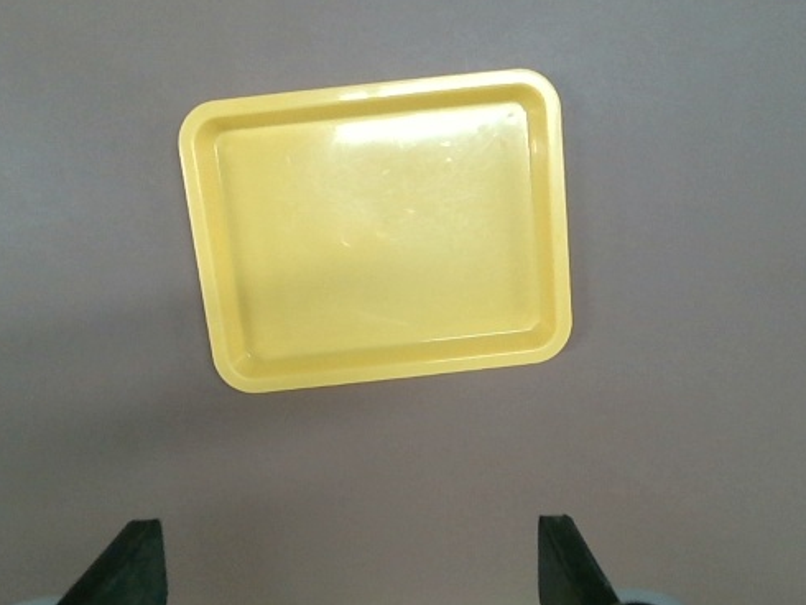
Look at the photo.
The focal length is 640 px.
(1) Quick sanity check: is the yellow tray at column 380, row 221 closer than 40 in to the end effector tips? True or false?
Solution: true
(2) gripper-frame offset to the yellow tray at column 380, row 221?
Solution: right 0.1 in; up 3.1 in; forward 17.3 in
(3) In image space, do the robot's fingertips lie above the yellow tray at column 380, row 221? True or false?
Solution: false
